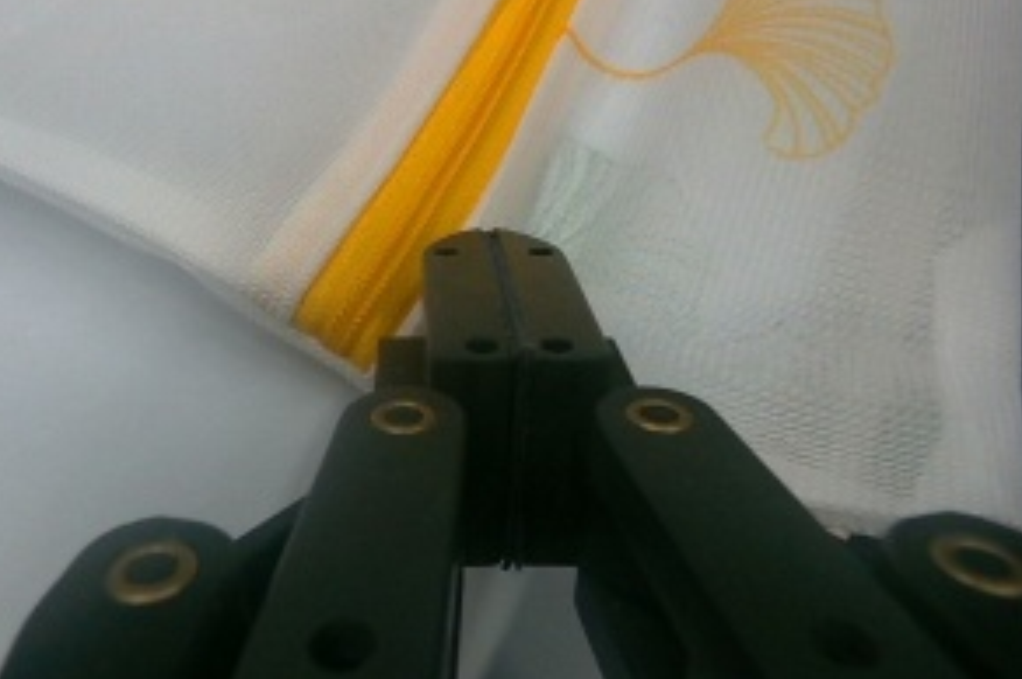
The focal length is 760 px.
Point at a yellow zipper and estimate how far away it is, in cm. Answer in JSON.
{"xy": [358, 302], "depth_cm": 10.3}
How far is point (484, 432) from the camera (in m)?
0.080
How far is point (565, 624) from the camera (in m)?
0.093
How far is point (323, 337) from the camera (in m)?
0.104
